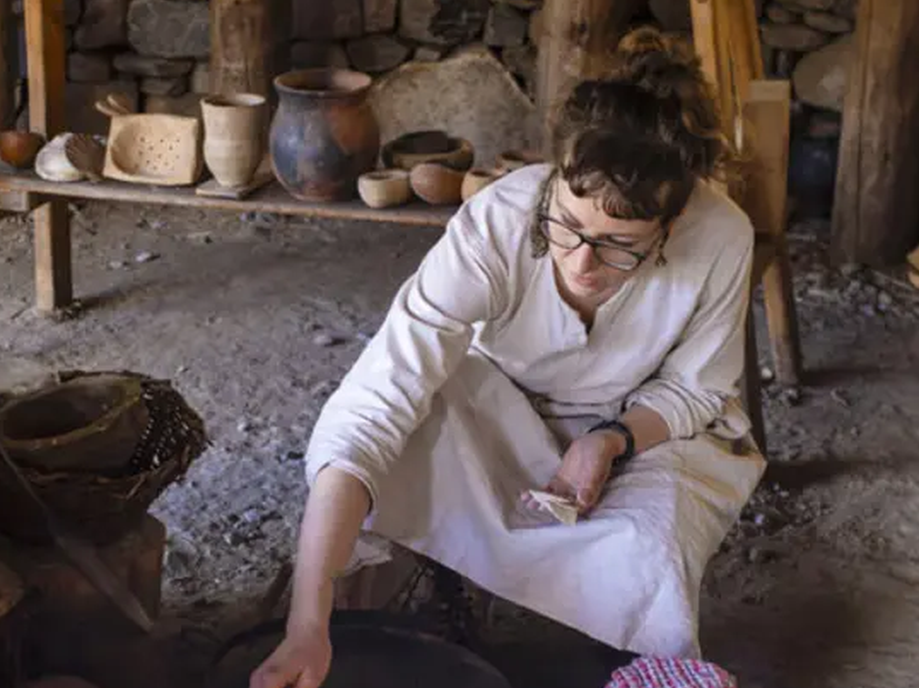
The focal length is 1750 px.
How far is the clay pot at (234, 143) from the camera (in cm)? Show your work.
Opposite edges: (234, 92), (234, 193)
Real size ≈ 27.9 cm
Size in pixels = 193 - 92 = 101 px
Depth = focal length × real size / size in pixels = 1750 × 27.9 / 101 = 483.4 cm
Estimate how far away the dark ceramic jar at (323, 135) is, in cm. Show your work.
Opposite edges: (323, 68), (323, 201)
Real size ≈ 36.3 cm
Size in pixels = 201 - 68 = 133 px
Depth = focal length × real size / size in pixels = 1750 × 36.3 / 133 = 477.6 cm
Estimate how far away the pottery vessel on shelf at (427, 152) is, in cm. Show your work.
Opposite edges: (381, 149), (474, 151)
Real size ≈ 26.4 cm
Size in pixels = √((474 - 381)² + (151 - 149)²) = 93 px
Depth = focal length × real size / size in pixels = 1750 × 26.4 / 93 = 496.8 cm
